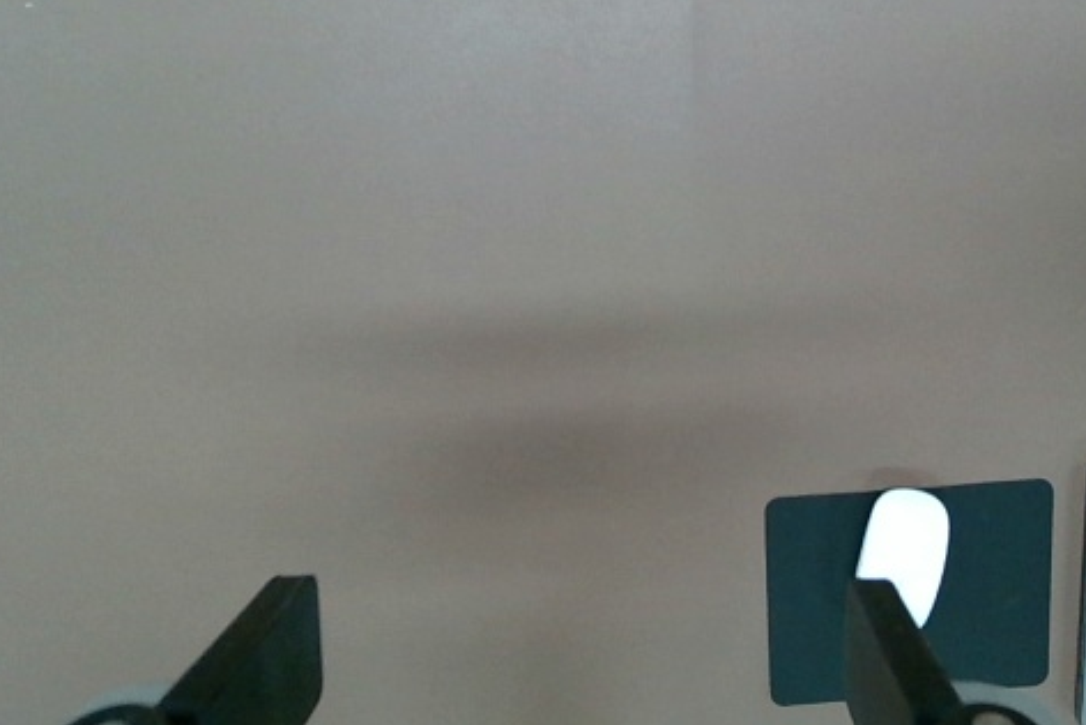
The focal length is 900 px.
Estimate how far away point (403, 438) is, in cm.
61.0
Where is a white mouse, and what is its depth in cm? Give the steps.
Pixel: (905, 539)
Edges: (864, 543), (944, 565)
Size in the image = √((944 - 864)² + (565 - 543)²) = 83 px
Real size ≈ 6.0 cm
Depth = focal length · real size / size in the image = 900 · 6.0 / 83 = 65.1 cm
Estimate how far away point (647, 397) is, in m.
0.612
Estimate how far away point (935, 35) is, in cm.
58.0
